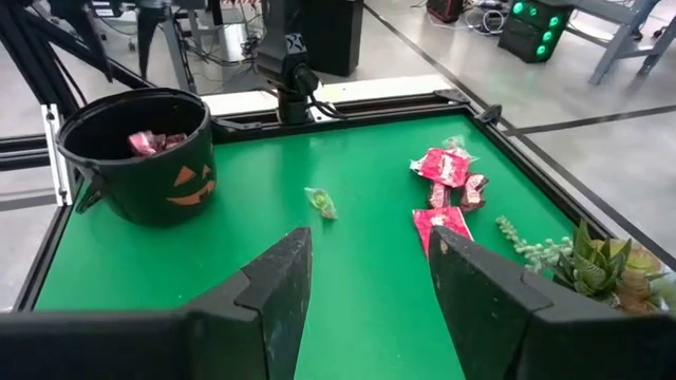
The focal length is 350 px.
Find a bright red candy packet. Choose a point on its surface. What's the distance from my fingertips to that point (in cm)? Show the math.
Where the fingertips would meet: at (369, 247), depth ≈ 10.9 cm
Bright red candy packet: at (442, 167), depth ≈ 54.3 cm
Forward = object depth - fingertip depth = 54.3 - 10.9 = 43.4 cm
Right of the fingertips ≈ 15.6 cm
Down from the fingertips ≈ -5.2 cm
Straight-line distance = sqrt(forward^2 + right^2 + down^2) = sqrt(43.4^2 + 15.6^2 + (-5.2)^2) = 46.4 cm
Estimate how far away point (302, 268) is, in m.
0.09
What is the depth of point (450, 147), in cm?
62.6
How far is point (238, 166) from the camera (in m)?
0.59
